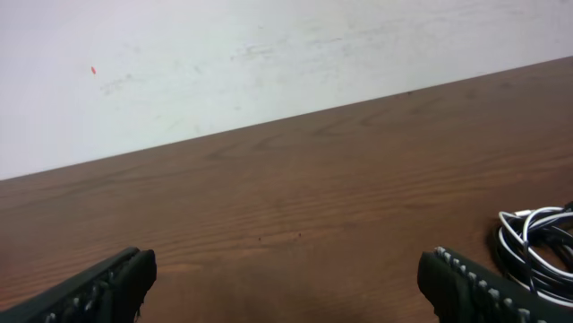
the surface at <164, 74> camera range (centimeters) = 53.7
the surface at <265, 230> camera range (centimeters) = 34.8
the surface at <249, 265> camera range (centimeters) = 30.7
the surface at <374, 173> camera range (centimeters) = 41.1
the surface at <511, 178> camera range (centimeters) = 36.2
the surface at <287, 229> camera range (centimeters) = 34.4
